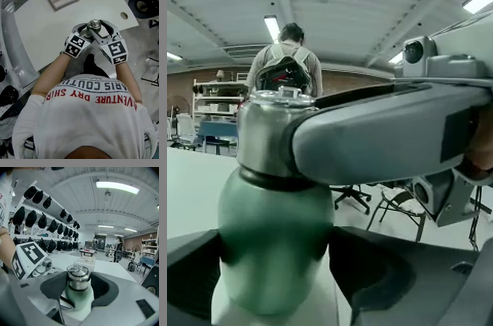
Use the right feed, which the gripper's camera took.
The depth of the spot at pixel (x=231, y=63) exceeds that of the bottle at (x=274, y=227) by 3.24 m.
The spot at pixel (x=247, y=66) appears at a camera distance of 3.47 m.
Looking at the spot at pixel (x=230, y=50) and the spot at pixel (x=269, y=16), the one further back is the spot at pixel (x=230, y=50).
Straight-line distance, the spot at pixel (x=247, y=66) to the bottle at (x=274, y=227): 4.88 m.
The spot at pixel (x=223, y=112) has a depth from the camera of 3.38 m.
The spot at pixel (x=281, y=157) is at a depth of 0.07 m.
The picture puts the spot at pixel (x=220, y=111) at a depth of 3.36 m.
